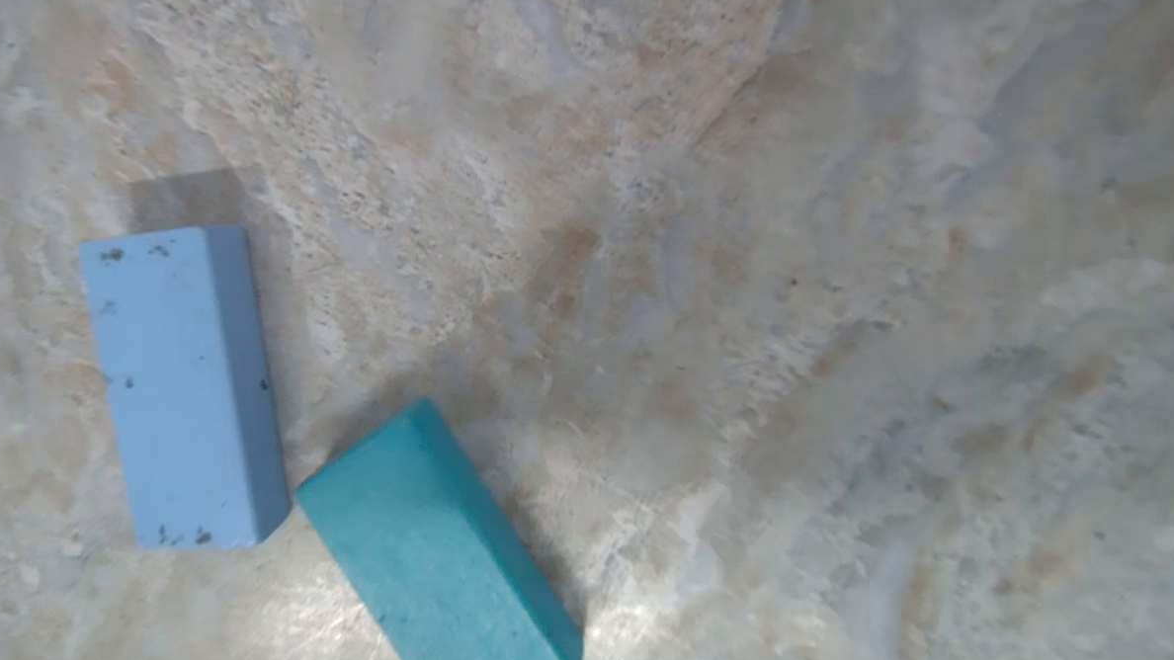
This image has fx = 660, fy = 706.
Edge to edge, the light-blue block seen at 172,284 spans 3.1 cm.
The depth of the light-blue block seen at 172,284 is 12.6 cm.
